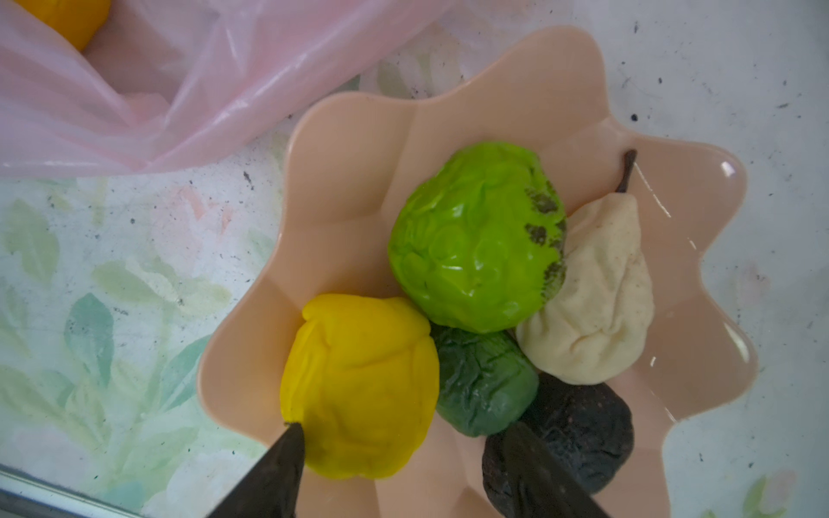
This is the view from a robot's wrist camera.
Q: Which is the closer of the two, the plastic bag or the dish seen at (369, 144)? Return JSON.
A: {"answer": "dish"}
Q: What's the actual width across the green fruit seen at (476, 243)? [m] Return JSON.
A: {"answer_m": 0.071}
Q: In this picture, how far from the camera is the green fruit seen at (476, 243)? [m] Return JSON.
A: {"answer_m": 0.107}
